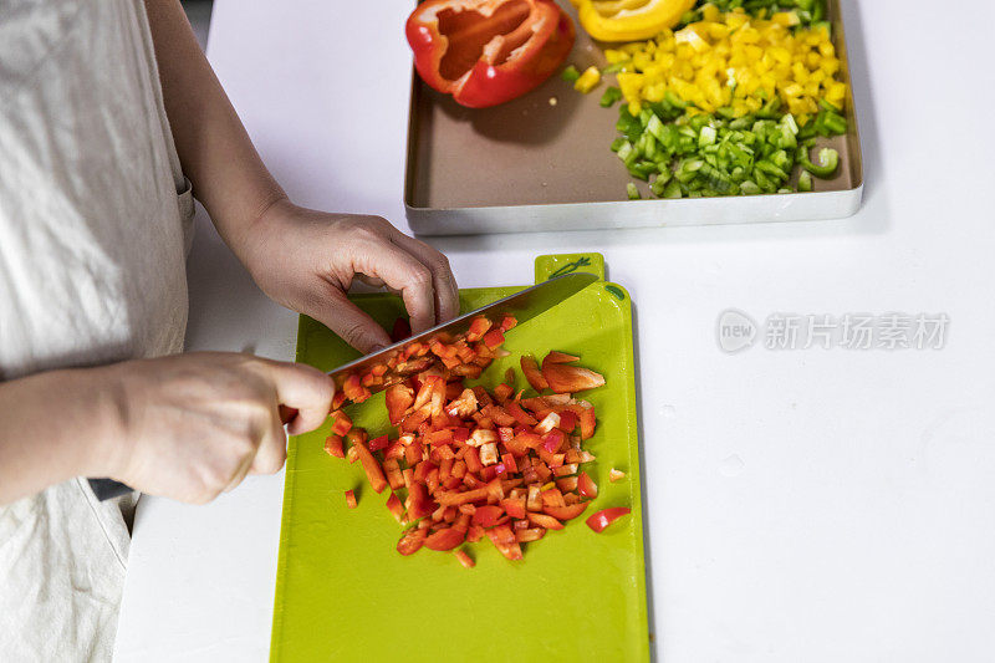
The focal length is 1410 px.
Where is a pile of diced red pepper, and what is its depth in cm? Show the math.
Pixel: (476, 444)
Edges: (332, 414), (613, 472)
Span in pixels = sqrt((613 - 332)^2 + (472 - 414)^2) = 287 px
Actual span ≈ 15.7 cm
Distance from the camera = focal length * actual span / span in pixels = 1410 * 15.7 / 287 = 77.1 cm
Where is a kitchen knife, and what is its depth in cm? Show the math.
Pixel: (458, 325)
Edges: (96, 489), (596, 276)
Span in pixels = sqrt((596 - 96)^2 + (489 - 276)^2) = 543 px
Actual span ≈ 29.9 cm
Distance from the camera = focal length * actual span / span in pixels = 1410 * 29.9 / 543 = 77.6 cm
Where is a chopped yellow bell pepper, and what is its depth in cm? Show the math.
Pixel: (730, 62)
Edges: (608, 55), (837, 70)
Span in pixels = sqrt((837 - 608)^2 + (70 - 55)^2) = 229 px
Actual span ≈ 14.4 cm
Distance from the camera = focal length * actual span / span in pixels = 1410 * 14.4 / 229 = 88.7 cm
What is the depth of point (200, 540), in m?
0.771
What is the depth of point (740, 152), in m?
0.851
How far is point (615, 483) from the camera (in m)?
0.766
